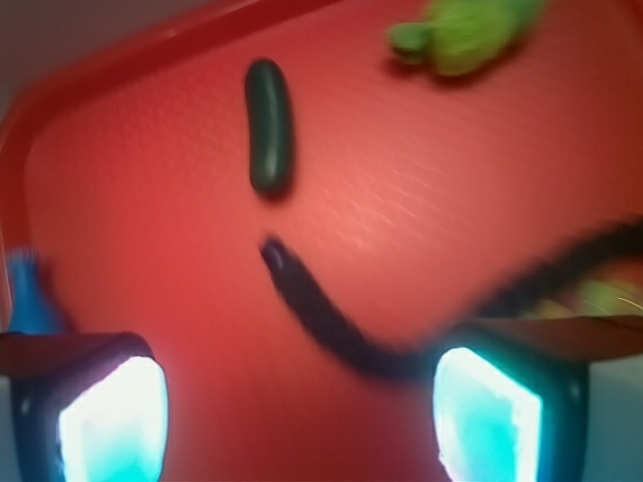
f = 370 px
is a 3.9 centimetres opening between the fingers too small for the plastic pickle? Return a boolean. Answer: false
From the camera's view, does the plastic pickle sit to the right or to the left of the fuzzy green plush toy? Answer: left
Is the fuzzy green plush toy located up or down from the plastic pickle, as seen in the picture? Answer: up
